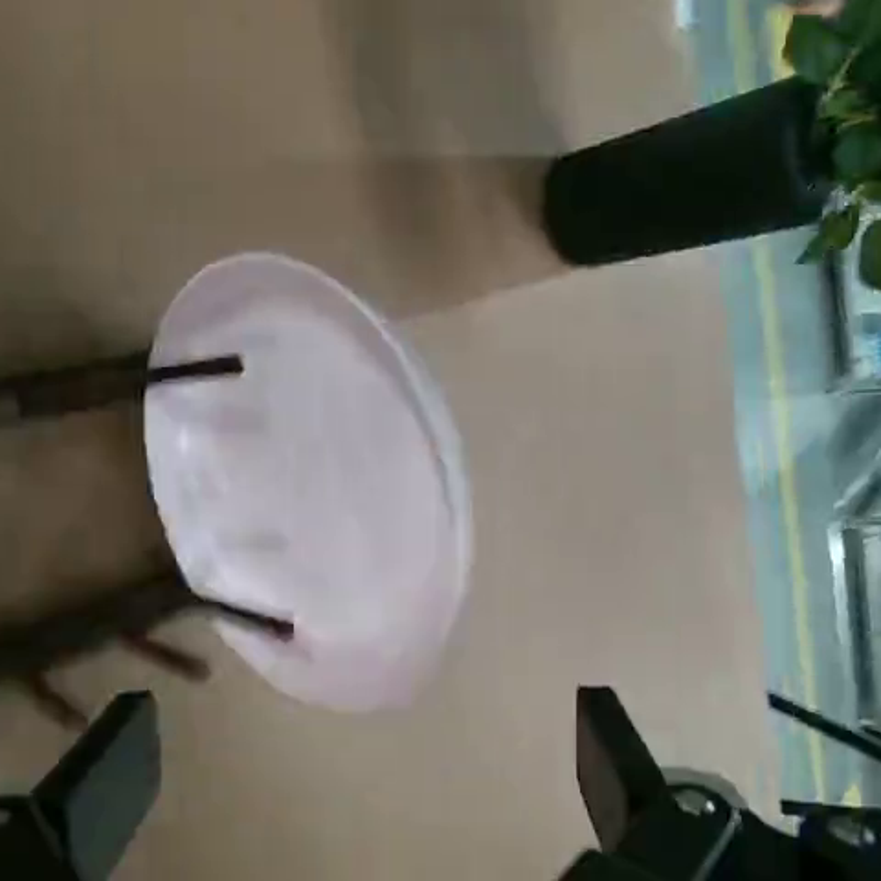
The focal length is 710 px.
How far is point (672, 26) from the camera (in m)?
0.717
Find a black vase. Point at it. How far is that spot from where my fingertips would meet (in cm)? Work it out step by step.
Where the fingertips would meet: pixel (374, 692), depth ≈ 15.6 cm
Black vase: pixel (724, 173), depth ≈ 46.6 cm
Forward = object depth - fingertip depth = 46.6 - 15.6 = 31.0 cm
Right of the fingertips ≈ 21.3 cm
Down from the fingertips ≈ -23.3 cm
Straight-line distance = √(forward² + right² + down²) = √(31.0² + 21.3² + (-23.3)²) = 44.2 cm
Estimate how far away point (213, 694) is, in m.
0.376
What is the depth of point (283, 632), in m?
0.300
